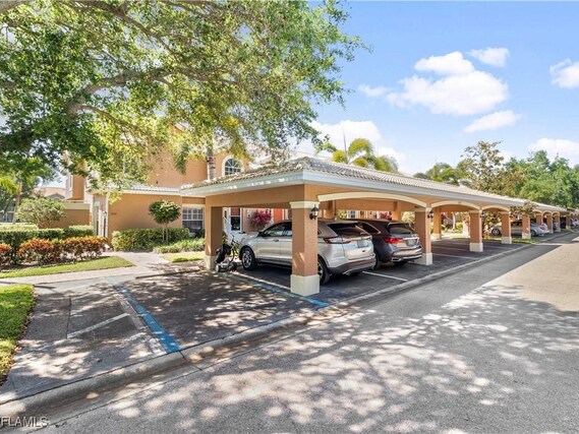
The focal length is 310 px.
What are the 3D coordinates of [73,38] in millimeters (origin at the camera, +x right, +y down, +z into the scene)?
(-4721, -3933, 7005)

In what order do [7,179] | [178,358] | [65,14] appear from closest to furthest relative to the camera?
1. [178,358]
2. [65,14]
3. [7,179]

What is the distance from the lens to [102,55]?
8.58 metres

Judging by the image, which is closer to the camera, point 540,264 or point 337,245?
point 337,245

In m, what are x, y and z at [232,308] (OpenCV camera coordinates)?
(-1.22, 1.98, 6.73)

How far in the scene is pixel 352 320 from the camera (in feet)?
19.5

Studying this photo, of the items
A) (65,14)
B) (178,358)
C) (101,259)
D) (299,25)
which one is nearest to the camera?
(178,358)

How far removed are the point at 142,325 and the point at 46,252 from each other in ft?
31.6

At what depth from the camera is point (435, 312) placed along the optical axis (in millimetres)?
6283

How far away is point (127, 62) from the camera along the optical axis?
8885 mm

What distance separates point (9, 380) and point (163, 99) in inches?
310

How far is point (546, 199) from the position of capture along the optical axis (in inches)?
1545

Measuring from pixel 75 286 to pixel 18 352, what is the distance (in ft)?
15.4

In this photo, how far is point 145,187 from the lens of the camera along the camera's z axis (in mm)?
18458

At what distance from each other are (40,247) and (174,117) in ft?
24.7

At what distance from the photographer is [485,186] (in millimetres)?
24468

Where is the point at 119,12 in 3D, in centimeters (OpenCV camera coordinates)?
(-380, -460, 712)

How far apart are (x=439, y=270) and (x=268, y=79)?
8568mm

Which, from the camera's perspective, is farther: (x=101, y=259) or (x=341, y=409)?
(x=101, y=259)

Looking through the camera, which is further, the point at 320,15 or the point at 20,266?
the point at 20,266

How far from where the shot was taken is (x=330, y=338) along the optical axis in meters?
5.08

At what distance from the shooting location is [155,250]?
1619cm

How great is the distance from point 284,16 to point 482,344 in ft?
22.1
